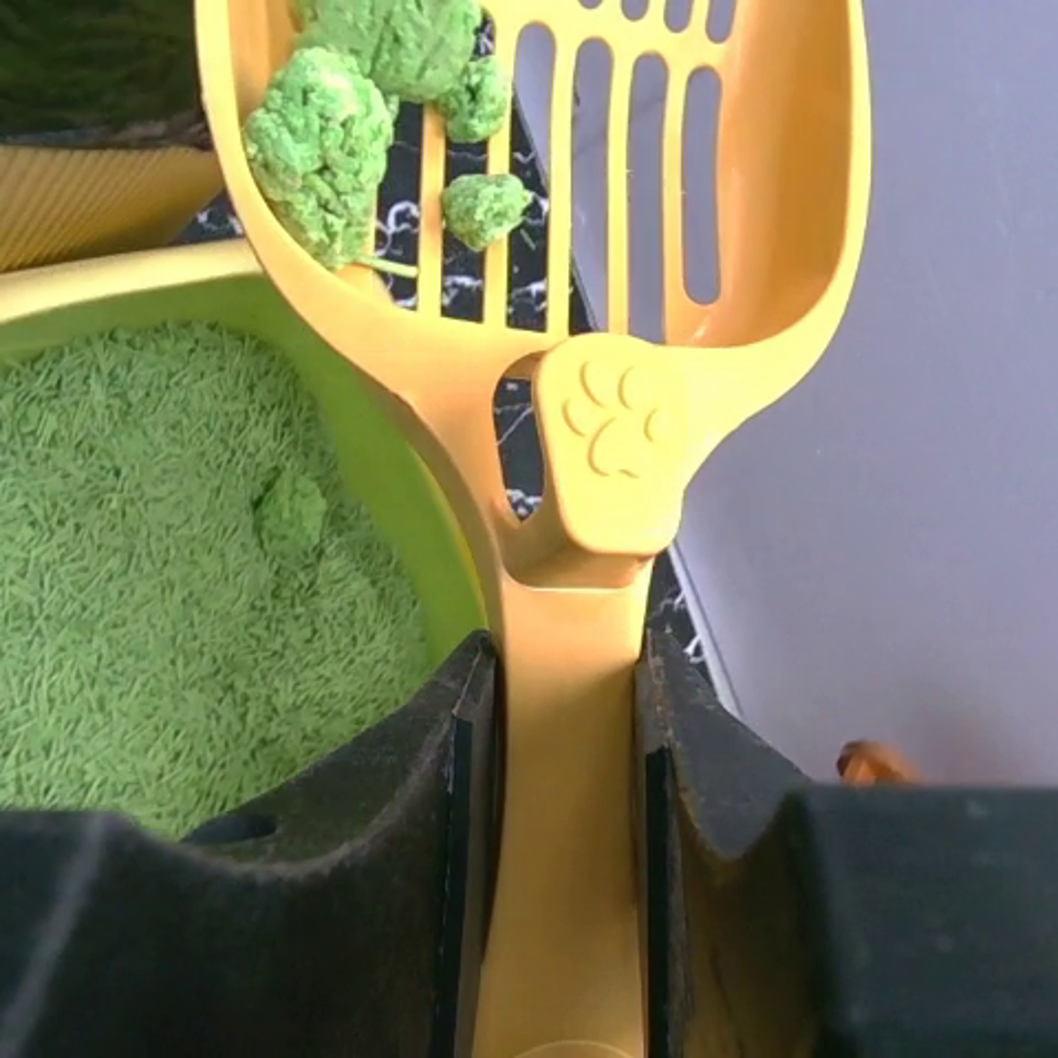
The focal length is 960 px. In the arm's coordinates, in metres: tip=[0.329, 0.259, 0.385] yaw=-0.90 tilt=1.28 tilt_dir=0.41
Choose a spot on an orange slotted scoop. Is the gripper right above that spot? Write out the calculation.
Orange slotted scoop: at (640, 402)
Where the gripper would land: (60, 780)
Gap right in the picture ≈ -0.022 m (measured in the arm's xy plane; from this camera angle, the point appears right of the landing spot)
Gap up in the picture ≈ 0.021 m
Picture right, in the arm's axes = (cos(yaw), sin(yaw)) = (cos(-0.90), sin(-0.90)) = (0.622, -0.783)
Picture up, in the arm's axes = (-sin(yaw), cos(yaw)) = (0.783, 0.622)
Move = gap right · picture right + gap up · picture up = -0.022 · (0.622, -0.783) + 0.021 · (0.783, 0.622) = (0.003, 0.030) m
Target = tip + move = (0.329, 0.259) + (0.003, 0.030) = (0.332, 0.289) m
Length of the move = √(0.003² + 0.030²) = 0.030 m
Lined up (within 0.02 m)? 0.030 ≥ 0.02, so no
